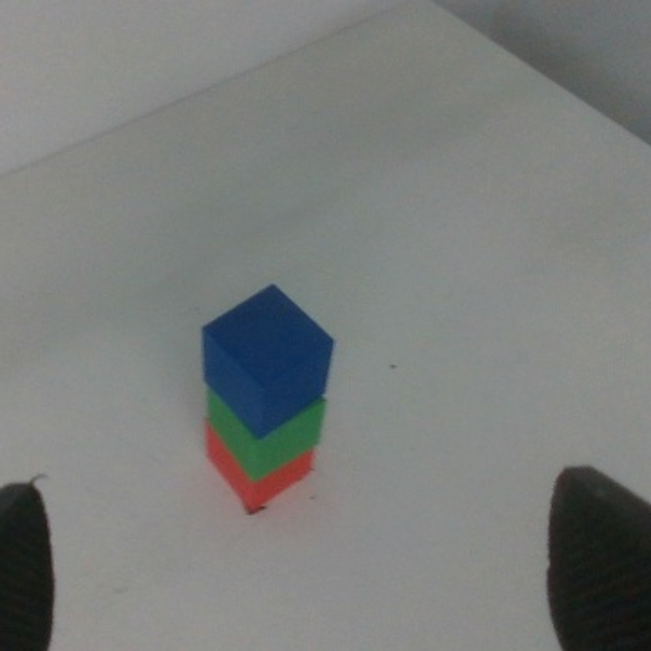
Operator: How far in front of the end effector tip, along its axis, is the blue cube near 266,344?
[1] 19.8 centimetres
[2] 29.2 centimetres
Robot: 2
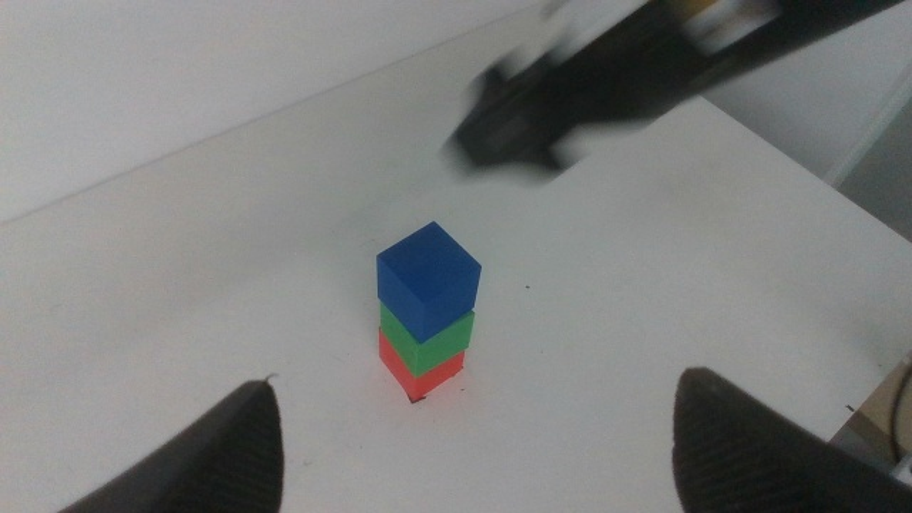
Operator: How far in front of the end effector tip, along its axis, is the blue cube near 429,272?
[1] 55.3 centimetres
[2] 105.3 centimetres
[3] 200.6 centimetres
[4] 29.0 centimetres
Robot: 4
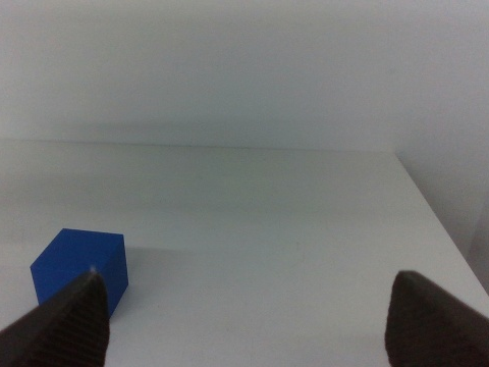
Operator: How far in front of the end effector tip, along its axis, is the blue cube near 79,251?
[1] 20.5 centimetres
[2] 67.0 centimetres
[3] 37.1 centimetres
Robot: 1
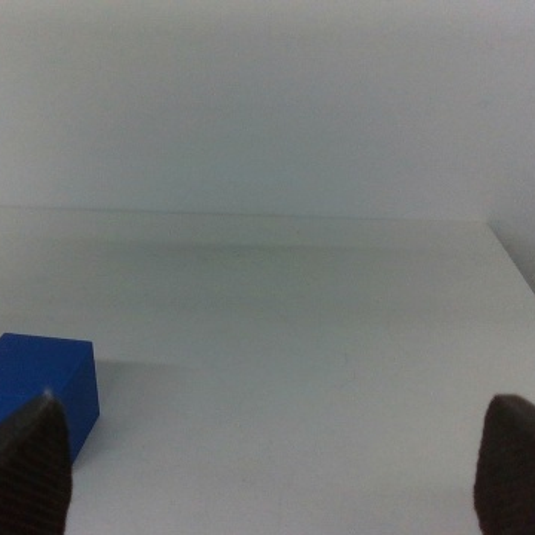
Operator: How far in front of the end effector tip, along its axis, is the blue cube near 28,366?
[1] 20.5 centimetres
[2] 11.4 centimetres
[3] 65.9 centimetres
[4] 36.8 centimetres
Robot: 1
